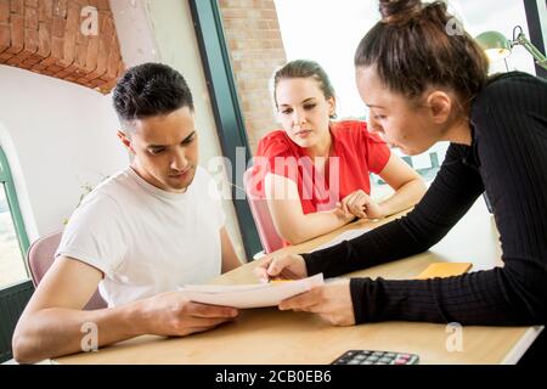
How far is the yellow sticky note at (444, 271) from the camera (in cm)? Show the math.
Edge pixels: (422, 271), (472, 267)
Physical span ≈ 9.7 cm
Span in pixels = sqrt((472 - 422)^2 + (271 - 267)^2) = 50 px
Focal length ≈ 500 px
Depth = focal length * physical span / span in pixels = 500 * 9.7 / 50 = 97.0 cm
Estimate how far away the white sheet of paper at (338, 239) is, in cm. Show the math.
Edge pixels: (314, 249), (369, 229)
Physical span ≈ 17.1 cm
Span in pixels = sqrt((369 - 314)^2 + (249 - 229)^2) = 59 px
Depth = focal length * physical span / span in pixels = 500 * 17.1 / 59 = 144.9 cm
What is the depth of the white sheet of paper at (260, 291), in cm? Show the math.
Edge pixels: (181, 293), (324, 281)
Physical span ≈ 24.1 cm
Span in pixels = sqrt((324 - 181)^2 + (293 - 281)^2) = 144 px
Depth = focal length * physical span / span in pixels = 500 * 24.1 / 144 = 83.7 cm
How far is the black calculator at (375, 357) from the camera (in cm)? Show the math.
Edge pixels: (335, 359), (419, 359)
Physical span ≈ 11.0 cm
Span in pixels = 419 - 335 = 84 px
Depth = focal length * physical span / span in pixels = 500 * 11.0 / 84 = 65.5 cm
